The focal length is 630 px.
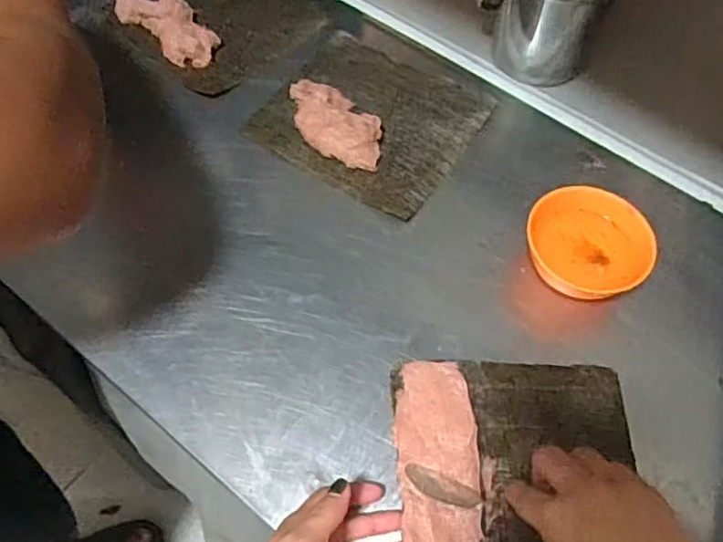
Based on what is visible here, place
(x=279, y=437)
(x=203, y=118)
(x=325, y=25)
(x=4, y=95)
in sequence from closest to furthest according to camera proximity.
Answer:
(x=4, y=95)
(x=279, y=437)
(x=203, y=118)
(x=325, y=25)

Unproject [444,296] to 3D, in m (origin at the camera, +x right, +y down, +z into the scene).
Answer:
(0.072, 0.022, 0.555)

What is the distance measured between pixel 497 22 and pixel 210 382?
48.5 centimetres

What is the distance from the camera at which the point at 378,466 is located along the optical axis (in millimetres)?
476

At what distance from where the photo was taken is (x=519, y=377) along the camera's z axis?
1.699 ft

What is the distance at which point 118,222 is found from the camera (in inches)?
23.27

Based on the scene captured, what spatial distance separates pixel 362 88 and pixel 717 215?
37.6cm

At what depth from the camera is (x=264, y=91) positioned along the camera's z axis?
0.664m

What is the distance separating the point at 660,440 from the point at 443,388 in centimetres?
17.7

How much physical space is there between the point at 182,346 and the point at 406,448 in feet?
0.654

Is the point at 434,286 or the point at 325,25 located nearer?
the point at 434,286

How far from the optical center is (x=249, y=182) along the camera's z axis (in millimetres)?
601

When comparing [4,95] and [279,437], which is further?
[279,437]

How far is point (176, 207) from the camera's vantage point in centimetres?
60.9

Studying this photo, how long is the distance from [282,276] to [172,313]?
0.097m

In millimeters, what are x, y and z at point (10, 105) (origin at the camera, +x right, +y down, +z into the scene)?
(-172, -81, 312)

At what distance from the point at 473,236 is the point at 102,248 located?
0.343 meters

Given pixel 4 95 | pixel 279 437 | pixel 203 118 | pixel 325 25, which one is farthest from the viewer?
pixel 325 25

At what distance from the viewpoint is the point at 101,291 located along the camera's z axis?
1.929 ft

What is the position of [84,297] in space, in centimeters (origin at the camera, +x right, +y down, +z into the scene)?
(-25.3, 2.5, 58.0)

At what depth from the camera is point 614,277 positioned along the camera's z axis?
55.9 centimetres

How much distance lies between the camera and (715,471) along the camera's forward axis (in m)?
0.491
